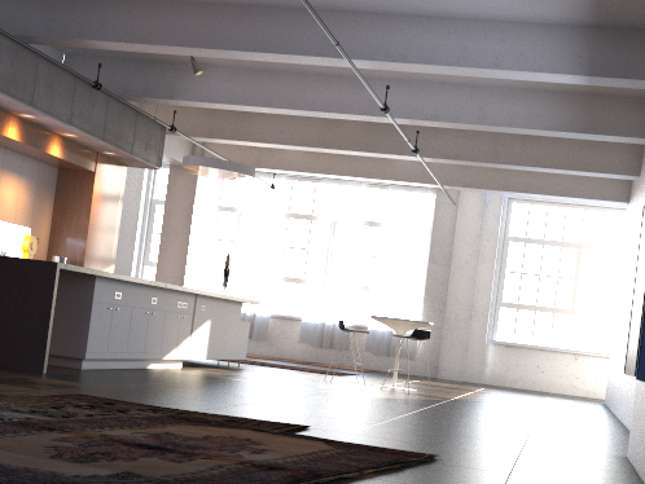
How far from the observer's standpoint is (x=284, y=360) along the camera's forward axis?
2185cm

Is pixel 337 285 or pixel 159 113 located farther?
pixel 337 285

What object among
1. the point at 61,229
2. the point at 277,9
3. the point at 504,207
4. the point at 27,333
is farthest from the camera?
the point at 504,207

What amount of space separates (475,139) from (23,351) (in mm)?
9352

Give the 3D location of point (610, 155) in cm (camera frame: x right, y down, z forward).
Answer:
(424, -126, 1698)

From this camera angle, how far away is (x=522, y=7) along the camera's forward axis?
437 inches

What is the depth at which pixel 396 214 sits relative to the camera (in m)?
23.2

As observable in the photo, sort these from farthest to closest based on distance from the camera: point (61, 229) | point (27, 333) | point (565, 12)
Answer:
1. point (61, 229)
2. point (565, 12)
3. point (27, 333)

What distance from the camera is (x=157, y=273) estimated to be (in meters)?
21.2

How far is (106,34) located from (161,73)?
9.75 ft

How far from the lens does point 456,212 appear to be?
23.0m

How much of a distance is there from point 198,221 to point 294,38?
9815mm

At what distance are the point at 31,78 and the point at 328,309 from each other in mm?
11402

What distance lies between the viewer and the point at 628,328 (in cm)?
1480

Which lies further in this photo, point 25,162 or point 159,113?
point 159,113

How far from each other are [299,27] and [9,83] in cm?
314

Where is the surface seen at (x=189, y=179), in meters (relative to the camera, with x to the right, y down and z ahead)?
(-2.45, -1.15, 21.22)

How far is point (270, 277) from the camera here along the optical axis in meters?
23.6

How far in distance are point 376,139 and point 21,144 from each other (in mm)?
5911

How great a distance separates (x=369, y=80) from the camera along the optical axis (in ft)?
48.8

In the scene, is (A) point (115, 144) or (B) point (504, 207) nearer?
(A) point (115, 144)

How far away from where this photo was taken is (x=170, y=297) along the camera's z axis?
42.8 ft

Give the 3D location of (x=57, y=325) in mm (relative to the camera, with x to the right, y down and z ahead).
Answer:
(-2546, 805, 11001)
